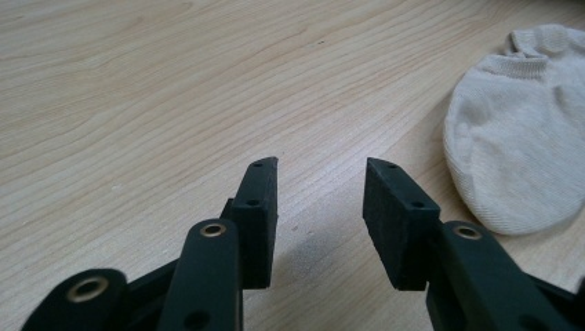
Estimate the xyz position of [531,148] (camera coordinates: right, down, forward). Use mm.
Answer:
(121, -9, 151)

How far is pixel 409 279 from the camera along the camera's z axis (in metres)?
0.077

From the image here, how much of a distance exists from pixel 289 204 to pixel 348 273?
0.129 ft

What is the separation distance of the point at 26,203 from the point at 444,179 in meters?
0.198

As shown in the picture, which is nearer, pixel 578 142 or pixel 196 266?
pixel 196 266

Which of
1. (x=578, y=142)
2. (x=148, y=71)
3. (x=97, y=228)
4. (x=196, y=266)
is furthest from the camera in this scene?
(x=148, y=71)

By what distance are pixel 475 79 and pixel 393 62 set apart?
0.169ft

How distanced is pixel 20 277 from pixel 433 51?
0.260 m

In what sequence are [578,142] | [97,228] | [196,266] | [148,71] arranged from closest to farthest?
[196,266] < [97,228] < [578,142] < [148,71]

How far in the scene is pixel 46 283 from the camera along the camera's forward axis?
117 millimetres

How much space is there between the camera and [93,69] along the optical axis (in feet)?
0.648

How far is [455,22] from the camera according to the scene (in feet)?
0.768

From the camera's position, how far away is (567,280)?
11.7 cm

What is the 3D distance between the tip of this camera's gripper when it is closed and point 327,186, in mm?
31

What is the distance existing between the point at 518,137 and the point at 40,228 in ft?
0.766

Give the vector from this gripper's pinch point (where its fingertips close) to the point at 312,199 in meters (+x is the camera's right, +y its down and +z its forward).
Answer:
(0.000, 0.008, 0.027)

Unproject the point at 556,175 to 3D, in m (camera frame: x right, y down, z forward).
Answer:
(0.126, 0.005, 0.142)

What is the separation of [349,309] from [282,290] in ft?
0.087

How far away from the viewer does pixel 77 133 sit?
0.164m

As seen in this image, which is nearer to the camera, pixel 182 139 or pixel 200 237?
pixel 200 237

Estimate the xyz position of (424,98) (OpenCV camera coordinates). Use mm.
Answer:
(80, -41, 181)

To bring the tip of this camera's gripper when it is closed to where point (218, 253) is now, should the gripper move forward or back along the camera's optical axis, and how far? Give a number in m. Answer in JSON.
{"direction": "back", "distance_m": 0.051}

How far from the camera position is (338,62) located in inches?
7.97

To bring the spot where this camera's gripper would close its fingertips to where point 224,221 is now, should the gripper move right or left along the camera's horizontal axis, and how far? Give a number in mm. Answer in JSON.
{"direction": "left", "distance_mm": 26}

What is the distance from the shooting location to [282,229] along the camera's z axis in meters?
0.131

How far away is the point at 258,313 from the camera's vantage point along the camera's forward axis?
0.111 m
